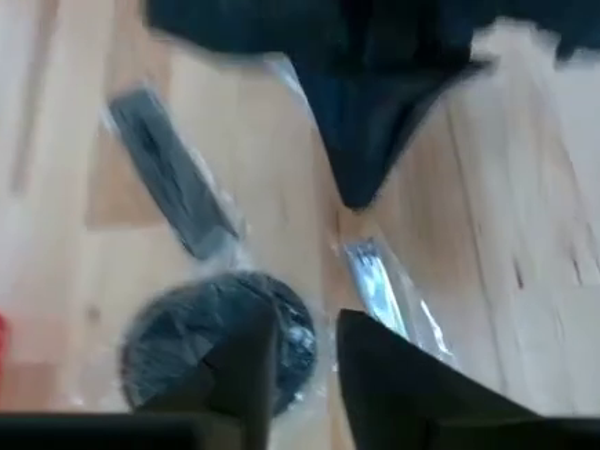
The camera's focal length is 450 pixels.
Euclidean distance to the slim silvery packet located at column 382, row 294 from fingertips:
12.0 cm
hand-frame displacement to the black stick packet located at column 173, row 170:
left: 6.4 cm, up: 0.6 cm, forward: 16.3 cm
